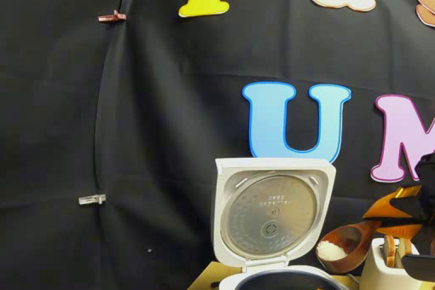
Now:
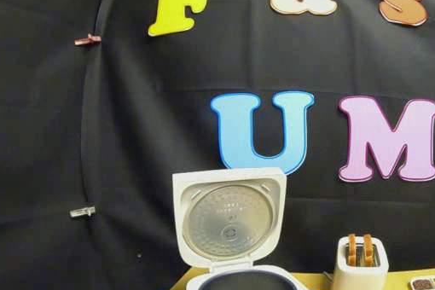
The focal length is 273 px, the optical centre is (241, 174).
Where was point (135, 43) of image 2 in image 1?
[163, 23]
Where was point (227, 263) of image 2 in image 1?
[262, 263]
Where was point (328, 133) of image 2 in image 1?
[362, 130]
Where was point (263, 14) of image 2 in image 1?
[302, 4]
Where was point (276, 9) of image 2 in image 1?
[315, 1]
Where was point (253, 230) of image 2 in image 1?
[294, 227]
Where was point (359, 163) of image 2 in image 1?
[392, 163]
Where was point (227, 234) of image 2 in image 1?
[267, 229]
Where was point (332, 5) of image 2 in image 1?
[371, 2]
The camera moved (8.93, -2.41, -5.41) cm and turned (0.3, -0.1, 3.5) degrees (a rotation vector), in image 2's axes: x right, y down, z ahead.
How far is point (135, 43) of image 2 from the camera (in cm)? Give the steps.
In image 1: (163, 23)
Lens distortion: too large to triangulate
Depth by eye ≈ 86.2 cm
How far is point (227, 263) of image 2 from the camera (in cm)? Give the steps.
In image 1: (262, 263)
Lens distortion: too large to triangulate
Depth by eye ≈ 61.1 cm
